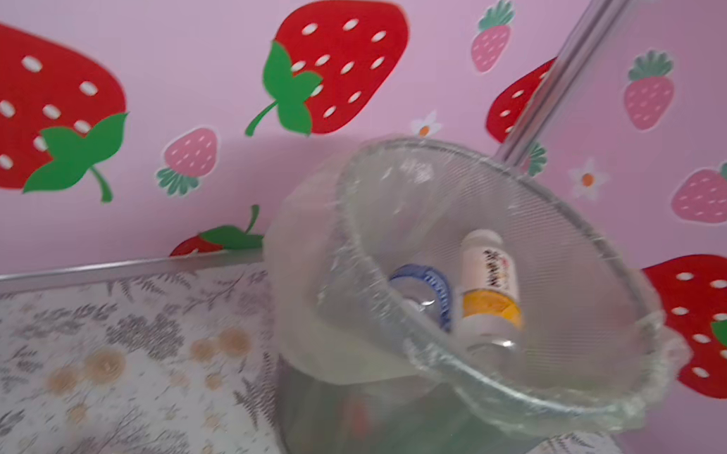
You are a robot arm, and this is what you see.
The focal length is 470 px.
- Estimate the extra distance from the camera to the spot at [563, 184] compared with the spot at [180, 130].
- 29.0cm
- Estimate the extra distance from the camera to the spot at [119, 342] compared with the spot at [486, 343].
- 11.4cm
- Estimate the extra distance from the camera to the spot at [185, 433] compared with the spot at [625, 421].
- 15.9cm
- Say whether the spot at [98, 28] is located less than 53cm from the camera that shot this.
- yes
- How much is the distance from the spot at [563, 184] to the spot at [180, 130]?
- 59.7cm
- If I drew a straight line from the spot at [119, 342] to the spot at [185, 433], how long would it be?
- 12.5cm
